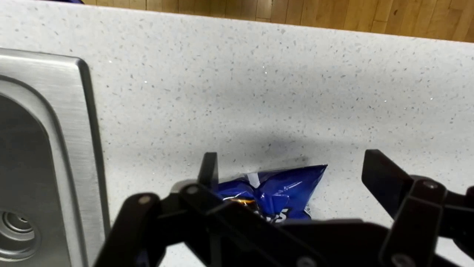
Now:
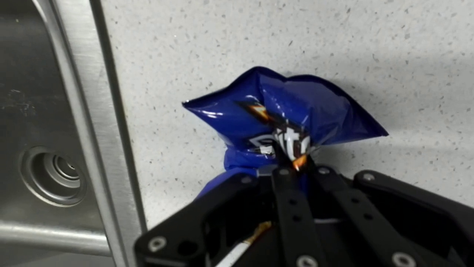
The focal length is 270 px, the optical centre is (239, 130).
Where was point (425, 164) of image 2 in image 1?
hidden
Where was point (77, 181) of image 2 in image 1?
[30, 234]
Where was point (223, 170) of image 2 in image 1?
hidden
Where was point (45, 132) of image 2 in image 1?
[3, 194]
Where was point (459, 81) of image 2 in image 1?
[333, 183]
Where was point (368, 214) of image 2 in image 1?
on the gripper
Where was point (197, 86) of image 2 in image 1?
[168, 184]
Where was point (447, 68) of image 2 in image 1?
[326, 176]
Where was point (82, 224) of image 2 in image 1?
out of view
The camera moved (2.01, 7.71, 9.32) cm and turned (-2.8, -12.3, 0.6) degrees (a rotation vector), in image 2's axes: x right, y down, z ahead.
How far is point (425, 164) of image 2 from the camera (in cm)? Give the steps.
Same point in image 1: hidden, so can't triangulate
Depth by eye ≈ 21.0 cm
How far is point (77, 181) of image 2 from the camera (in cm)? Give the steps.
Same point in image 1: (30, 234)
Lens distortion: small
With the camera's turn undone = (30, 234) rotated by (2.8, 12.3, -0.6) degrees = (114, 209)
Shift in x = 114 - 77 = 37 px
Pixels from centre = 114 - 239 = -125 px
Depth = (focal length * move right - pixels from centre * move ahead) / shift = (270 * 2.01 - (-125) * 9.32) / 37 = (542.7 - (-1165)) / 37 = 1707.7 / 37 = 46.2 cm
